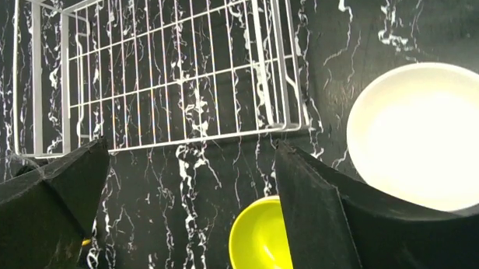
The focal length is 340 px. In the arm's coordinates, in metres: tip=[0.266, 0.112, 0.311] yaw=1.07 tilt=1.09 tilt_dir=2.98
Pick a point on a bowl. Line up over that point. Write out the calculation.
Bowl: pixel (433, 131)
Going straight down, the gripper lands at: (332, 145)
Offset right in the picture ≈ 0.100 m
Offset up in the picture ≈ 0.011 m
Picture right, in the arm's axes = (cos(yaw), sin(yaw)) = (cos(1.07), sin(1.07)) = (0.480, 0.877)
Picture up, in the arm's axes = (-sin(yaw), cos(yaw)) = (-0.877, 0.480)
Move = offset right × picture right + offset up × picture up = 0.100 × (0.480, 0.877) + 0.011 × (-0.877, 0.480) = (0.038, 0.093) m
Goal = tip + move = (0.266, 0.112) + (0.038, 0.093) = (0.304, 0.205) m
Length of the move = √(0.038² + 0.093²) = 0.100 m
Lined up to begin with (within 0.02 m)? 0.100 ≥ 0.02, so no
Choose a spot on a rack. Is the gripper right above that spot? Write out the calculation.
Rack: pixel (163, 67)
Going straight down, the gripper lands at: (332, 145)
Offset right in the picture ≈ -0.252 m
Offset up in the picture ≈ 0.125 m
Picture right, in the arm's axes = (cos(yaw), sin(yaw)) = (cos(1.07), sin(1.07)) = (0.480, 0.877)
Picture up, in the arm's axes = (-sin(yaw), cos(yaw)) = (-0.877, 0.480)
Move = offset right × picture right + offset up × picture up = -0.252 × (0.480, 0.877) + 0.125 × (-0.877, 0.480) = (-0.231, -0.161) m
Goal = tip + move = (0.266, 0.112) + (-0.231, -0.161) = (0.035, -0.049) m
Length of the move = √((-0.231)² + (-0.161)²) = 0.282 m
Lined up (within 0.02 m)? 0.282 ≥ 0.02, so no
